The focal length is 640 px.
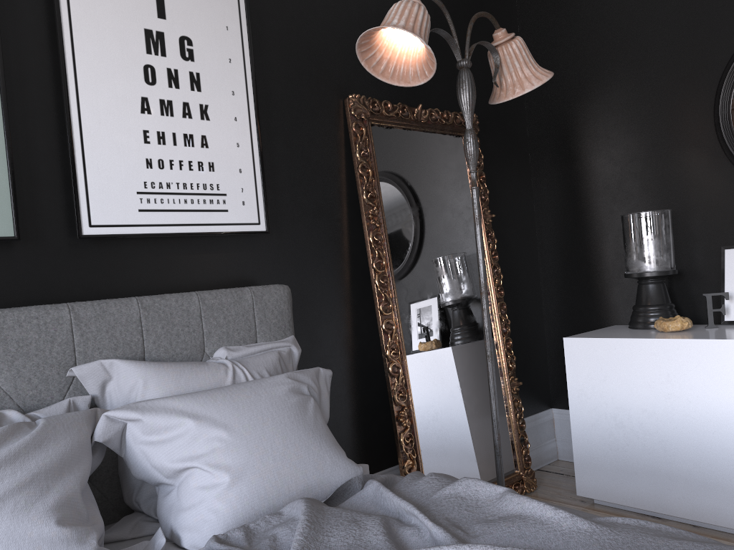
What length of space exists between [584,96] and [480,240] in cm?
171

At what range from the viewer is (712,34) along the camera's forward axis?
10.8 feet

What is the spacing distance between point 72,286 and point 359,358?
53.9 inches

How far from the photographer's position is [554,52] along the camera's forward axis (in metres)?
3.97

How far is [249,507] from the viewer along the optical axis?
173 cm

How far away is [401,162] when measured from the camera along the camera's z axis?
3.29m

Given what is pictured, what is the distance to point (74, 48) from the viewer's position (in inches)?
88.1

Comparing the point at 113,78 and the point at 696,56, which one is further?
the point at 696,56

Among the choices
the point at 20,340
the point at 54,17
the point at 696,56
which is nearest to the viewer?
the point at 20,340

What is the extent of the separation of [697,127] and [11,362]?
3372mm

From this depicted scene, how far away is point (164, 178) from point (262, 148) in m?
0.52

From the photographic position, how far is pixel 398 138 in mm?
3301

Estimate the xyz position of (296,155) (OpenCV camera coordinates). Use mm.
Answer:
(-324, -606, 2914)

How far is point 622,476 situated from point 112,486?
2375 mm

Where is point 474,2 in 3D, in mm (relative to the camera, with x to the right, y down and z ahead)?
(649, -1729, 3850)

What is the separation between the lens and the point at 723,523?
2818mm

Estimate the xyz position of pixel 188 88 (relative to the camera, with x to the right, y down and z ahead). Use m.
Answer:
(-0.71, -0.79, 2.52)

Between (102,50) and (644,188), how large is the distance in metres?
2.87

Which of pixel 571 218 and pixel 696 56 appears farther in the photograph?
pixel 571 218

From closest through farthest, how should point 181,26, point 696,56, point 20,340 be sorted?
point 20,340
point 181,26
point 696,56

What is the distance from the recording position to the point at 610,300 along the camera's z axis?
150 inches

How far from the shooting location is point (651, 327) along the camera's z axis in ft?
11.0

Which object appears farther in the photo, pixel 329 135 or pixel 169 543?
pixel 329 135
